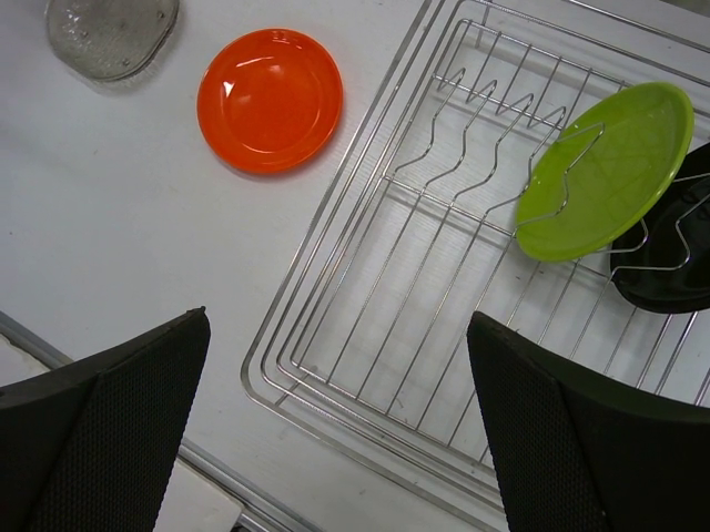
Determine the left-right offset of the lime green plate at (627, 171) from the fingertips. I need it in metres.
It's 0.195 metres right.
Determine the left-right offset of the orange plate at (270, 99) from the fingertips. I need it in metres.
It's 0.084 metres left.
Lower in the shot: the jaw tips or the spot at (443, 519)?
In the shot, the spot at (443, 519) appears lower than the jaw tips.
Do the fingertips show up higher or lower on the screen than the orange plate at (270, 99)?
The fingertips are lower in the picture.
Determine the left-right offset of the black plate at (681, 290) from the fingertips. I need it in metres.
It's 0.234 metres right.
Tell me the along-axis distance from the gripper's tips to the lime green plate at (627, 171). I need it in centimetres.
Roughly 16.5 centimetres ahead of the tips.
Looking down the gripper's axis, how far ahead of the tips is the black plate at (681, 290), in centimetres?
Roughly 10.0 centimetres ahead of the tips.
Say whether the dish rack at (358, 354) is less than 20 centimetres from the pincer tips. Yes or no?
No.
